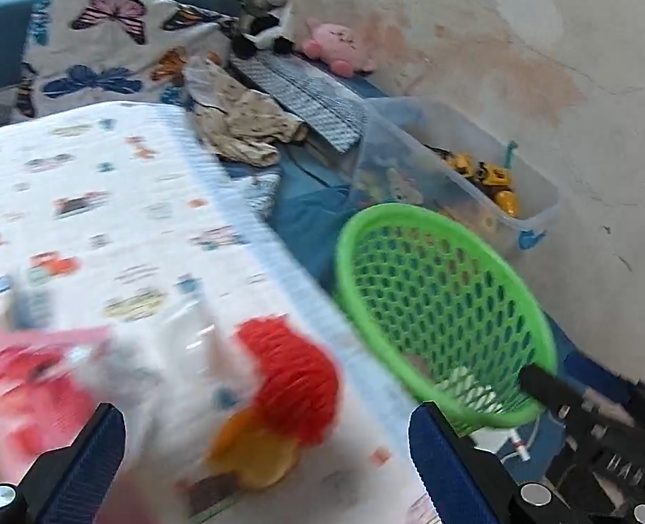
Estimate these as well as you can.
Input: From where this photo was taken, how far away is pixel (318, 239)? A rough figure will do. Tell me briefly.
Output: Somewhere near 35in.
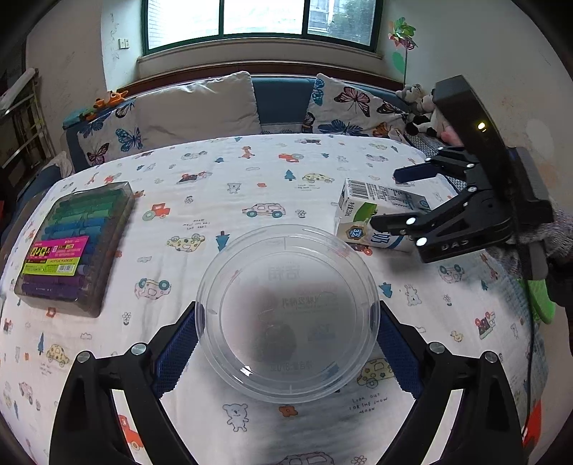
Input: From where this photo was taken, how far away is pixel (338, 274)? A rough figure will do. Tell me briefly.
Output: Somewhere near 5in.
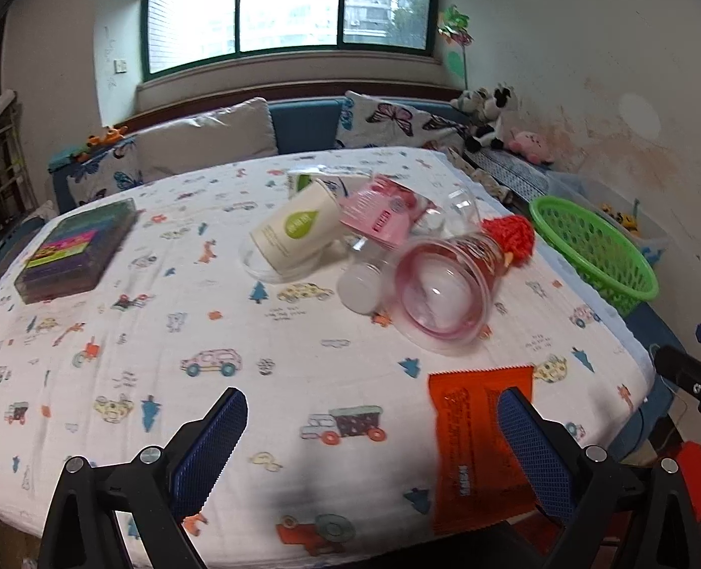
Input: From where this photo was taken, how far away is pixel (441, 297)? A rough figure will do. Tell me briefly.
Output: Somewhere near 9in.
